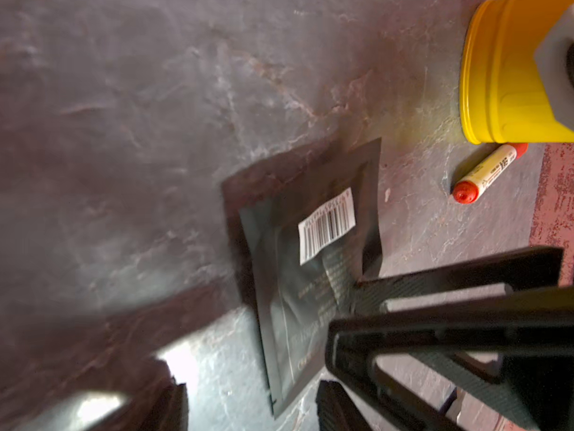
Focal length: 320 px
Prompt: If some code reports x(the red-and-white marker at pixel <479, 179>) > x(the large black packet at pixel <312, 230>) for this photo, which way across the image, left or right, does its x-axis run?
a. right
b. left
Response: a

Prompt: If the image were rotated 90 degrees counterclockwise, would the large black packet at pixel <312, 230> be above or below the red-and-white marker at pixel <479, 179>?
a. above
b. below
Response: b

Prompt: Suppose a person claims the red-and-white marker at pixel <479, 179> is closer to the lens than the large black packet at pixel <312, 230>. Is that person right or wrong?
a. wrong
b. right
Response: a

